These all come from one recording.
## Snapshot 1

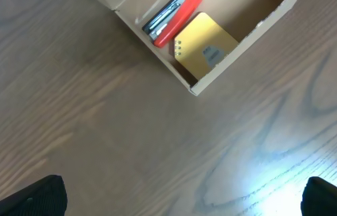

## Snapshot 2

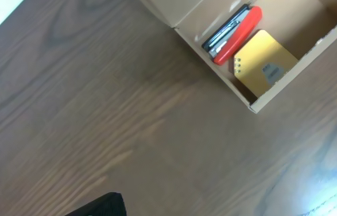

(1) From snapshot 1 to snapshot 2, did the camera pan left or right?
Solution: left
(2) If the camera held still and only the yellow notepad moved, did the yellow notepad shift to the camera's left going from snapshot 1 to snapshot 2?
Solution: no
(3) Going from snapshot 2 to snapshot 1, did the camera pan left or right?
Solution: right
